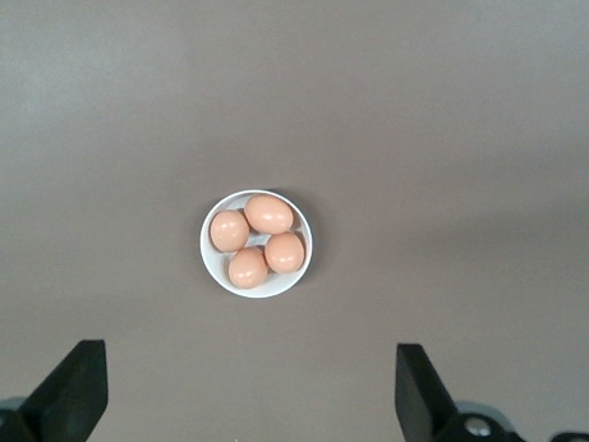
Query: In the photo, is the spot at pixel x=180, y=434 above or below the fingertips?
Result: Below.
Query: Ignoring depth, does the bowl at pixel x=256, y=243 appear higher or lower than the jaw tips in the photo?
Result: Higher.
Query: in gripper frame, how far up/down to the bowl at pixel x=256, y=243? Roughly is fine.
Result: 6cm down.
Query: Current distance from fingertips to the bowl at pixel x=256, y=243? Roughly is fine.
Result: 39cm.
